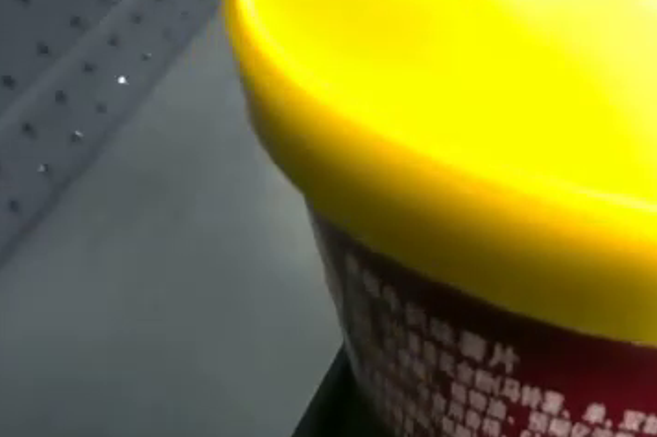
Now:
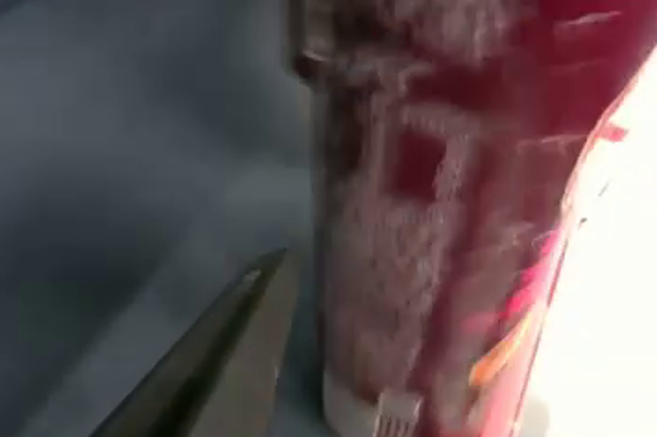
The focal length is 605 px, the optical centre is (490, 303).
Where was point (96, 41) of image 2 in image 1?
[122, 291]
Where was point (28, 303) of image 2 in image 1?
out of view
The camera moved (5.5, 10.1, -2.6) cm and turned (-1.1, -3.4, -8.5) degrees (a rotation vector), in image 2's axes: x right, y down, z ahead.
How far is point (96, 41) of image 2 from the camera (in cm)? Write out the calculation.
In image 1: (122, 291)
Lens distortion: small
Corrected for the turn = (122, 291) rotated by (1.1, 3.4, 8.5) degrees = (175, 230)
Shift in y = 230 - 41 = 189 px
Pixels from centre = 230 - 303 = -73 px
Depth = (focal length * move down - pixels from centre * move ahead) / shift = (605 * 10.1 - (-73) * (-2.6)) / 189 = (6110.5 - 189.8) / 189 = 5920.7 / 189 = 31.3 cm
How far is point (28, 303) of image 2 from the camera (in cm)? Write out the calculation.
In image 1: out of view, so can't triangulate
Depth by eye ~ 22.4 cm
